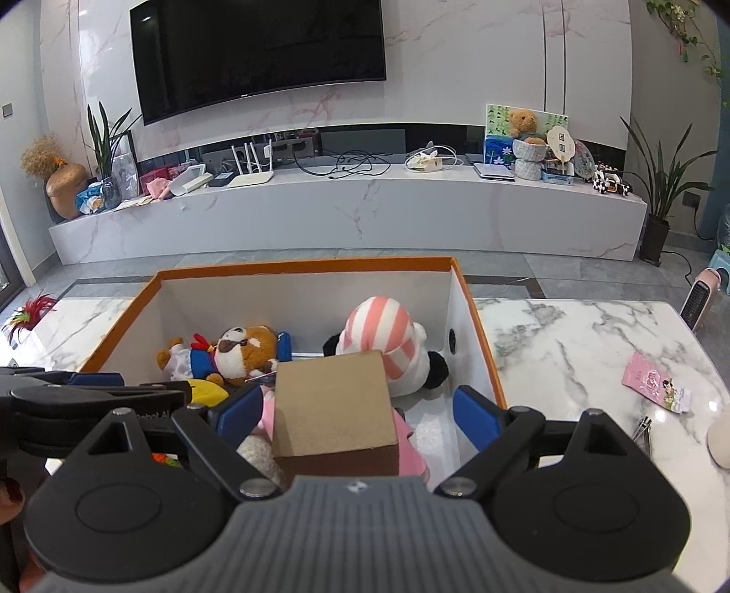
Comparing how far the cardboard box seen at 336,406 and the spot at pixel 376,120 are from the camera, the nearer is the cardboard box seen at 336,406.
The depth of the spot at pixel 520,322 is 0.38 m.
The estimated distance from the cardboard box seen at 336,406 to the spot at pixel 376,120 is 1.44 m.
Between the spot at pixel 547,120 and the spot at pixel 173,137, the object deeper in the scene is the spot at pixel 173,137.
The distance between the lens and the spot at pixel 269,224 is 1.40 m.
